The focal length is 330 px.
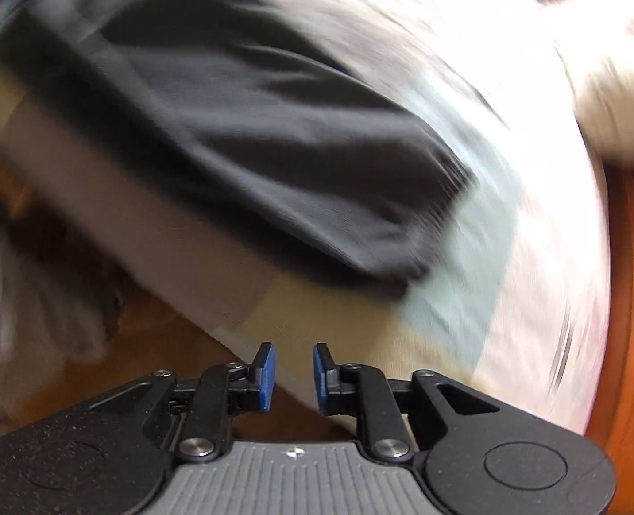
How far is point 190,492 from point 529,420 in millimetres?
72

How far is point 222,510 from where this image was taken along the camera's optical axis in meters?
0.04

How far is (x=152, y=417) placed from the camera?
0.06m

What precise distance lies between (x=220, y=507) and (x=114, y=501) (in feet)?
0.06

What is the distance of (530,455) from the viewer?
0.150 feet

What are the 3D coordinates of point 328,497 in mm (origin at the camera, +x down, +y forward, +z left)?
(38, 42, -2)

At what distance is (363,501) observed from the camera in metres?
0.04

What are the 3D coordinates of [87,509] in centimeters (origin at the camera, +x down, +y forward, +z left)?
(3.8, 2.9, 3.4)

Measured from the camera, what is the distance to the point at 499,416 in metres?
0.06

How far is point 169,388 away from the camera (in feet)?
0.25

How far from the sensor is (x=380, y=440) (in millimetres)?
57

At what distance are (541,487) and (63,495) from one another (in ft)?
0.27

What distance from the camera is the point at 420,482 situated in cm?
4.5
